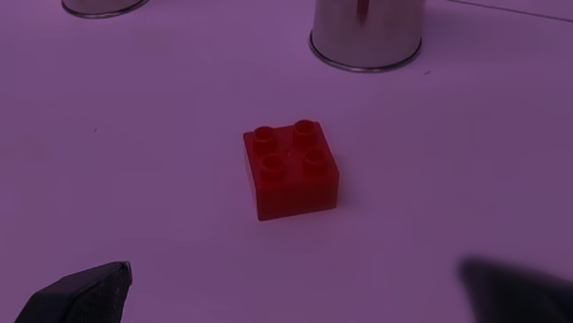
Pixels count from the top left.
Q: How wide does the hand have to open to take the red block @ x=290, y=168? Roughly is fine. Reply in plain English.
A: Width-wise, the red block @ x=290, y=168 comes in at 3cm.
